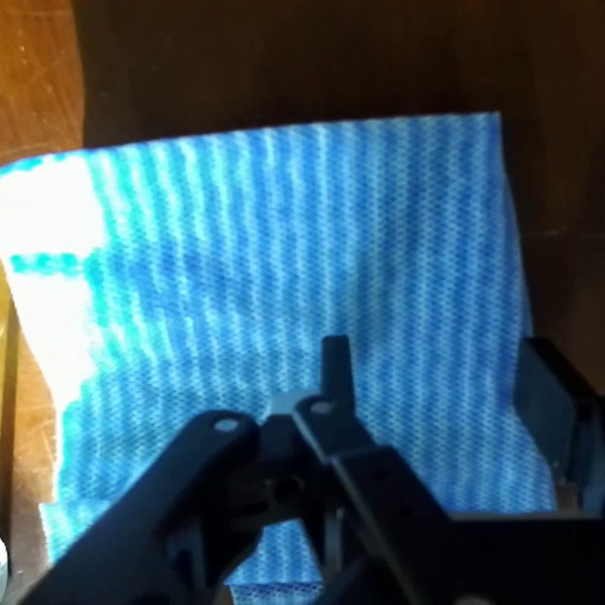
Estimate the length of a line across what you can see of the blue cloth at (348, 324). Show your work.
Actual size ≈ 13.7 cm
Edges: (37, 360), (525, 305)
Size in pixels = sqrt((525 - 37)^2 + (360 - 305)^2) = 491 px
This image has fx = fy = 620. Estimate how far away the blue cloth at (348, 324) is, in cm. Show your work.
Depth = focal length * actual size / size in pixels = 620 * 13.7 / 491 = 17.3 cm
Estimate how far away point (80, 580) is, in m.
0.081
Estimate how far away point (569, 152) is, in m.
0.165
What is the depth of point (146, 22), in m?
0.159
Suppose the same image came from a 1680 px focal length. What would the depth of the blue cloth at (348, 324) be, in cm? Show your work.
Depth = focal length * actual size / size in pixels = 1680 * 13.7 / 491 = 46.9 cm
